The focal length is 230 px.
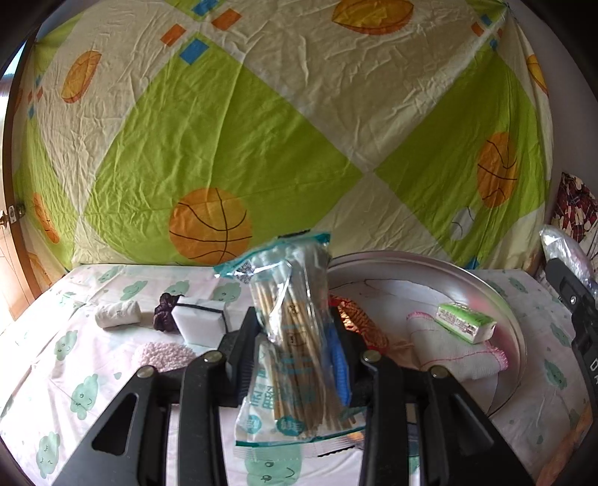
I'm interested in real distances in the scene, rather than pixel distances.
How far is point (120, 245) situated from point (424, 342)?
1.752 ft

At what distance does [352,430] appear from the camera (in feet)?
0.255

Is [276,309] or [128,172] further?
[128,172]

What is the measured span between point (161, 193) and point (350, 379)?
14.46 inches

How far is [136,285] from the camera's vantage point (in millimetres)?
358

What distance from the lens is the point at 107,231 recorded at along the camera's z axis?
1.155ft

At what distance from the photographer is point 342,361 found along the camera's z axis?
3.17 inches

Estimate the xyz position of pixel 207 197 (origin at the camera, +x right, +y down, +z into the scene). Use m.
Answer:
(-0.128, -0.088, 0.324)

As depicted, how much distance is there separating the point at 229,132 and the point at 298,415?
32.4 cm

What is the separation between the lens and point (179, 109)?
0.257 m

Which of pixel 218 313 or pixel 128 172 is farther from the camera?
pixel 128 172

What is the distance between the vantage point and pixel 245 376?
7.9 cm

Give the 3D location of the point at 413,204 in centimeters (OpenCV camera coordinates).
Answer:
(21.0, -8.8, 35.1)

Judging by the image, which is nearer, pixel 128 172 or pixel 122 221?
pixel 128 172

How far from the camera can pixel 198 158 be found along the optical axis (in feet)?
0.962

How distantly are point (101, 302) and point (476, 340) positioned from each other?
21.72 inches

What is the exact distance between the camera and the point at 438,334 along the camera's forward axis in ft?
0.660

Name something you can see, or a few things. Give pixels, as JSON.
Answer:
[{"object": "tabletop", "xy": [75, 355]}, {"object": "round tin", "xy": [520, 337]}]
